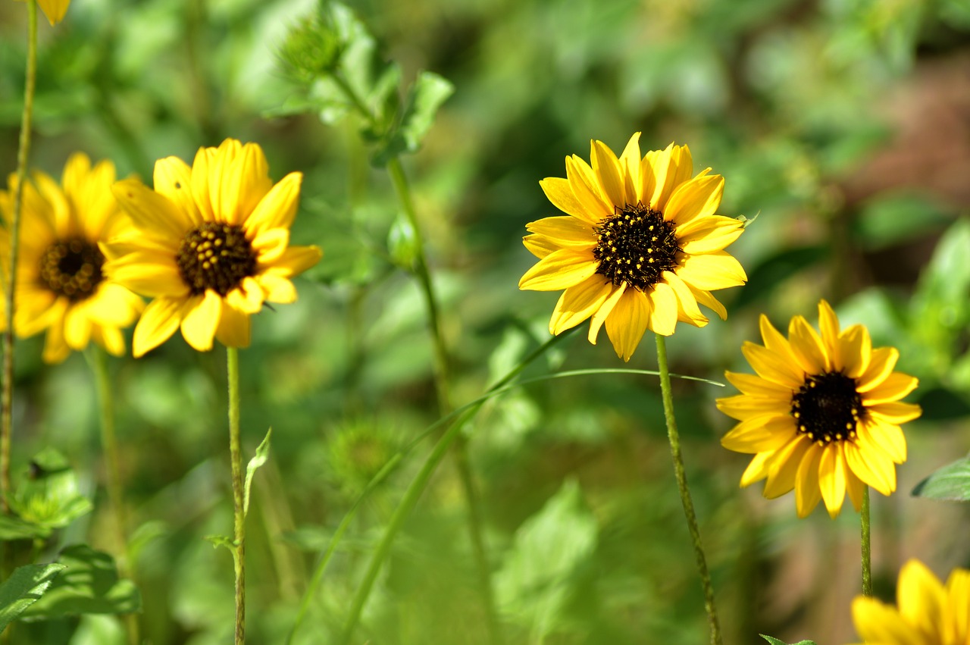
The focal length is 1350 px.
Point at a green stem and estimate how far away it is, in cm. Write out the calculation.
Pixel: (866, 544)
Edges: (863, 484), (867, 596)
Span in pixels = √((867 − 863)² + (596 − 484)²) = 112 px
Real span ≈ 3.0 cm
Depth = focal length × real span ÷ span in pixels = 1350 × 3.0 ÷ 112 = 36.2 cm
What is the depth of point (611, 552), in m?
0.604
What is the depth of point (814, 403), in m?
0.373
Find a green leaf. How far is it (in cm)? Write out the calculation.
Pixel: (547, 561)
Edges: (530, 640), (576, 483)
Span in pixels = √((576 − 530)² + (640 − 483)²) = 164 px
Real span ≈ 6.0 cm
Depth = focal length × real span ÷ span in pixels = 1350 × 6.0 ÷ 164 = 49.4 cm
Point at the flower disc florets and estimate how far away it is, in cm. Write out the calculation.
Pixel: (636, 246)
Edges: (599, 273), (671, 222)
Span in pixels = √((671 − 599)² + (273 − 222)²) = 88 px
Real span ≈ 2.5 cm
Depth = focal length × real span ÷ span in pixels = 1350 × 2.5 ÷ 88 = 38.4 cm
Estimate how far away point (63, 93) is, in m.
0.587
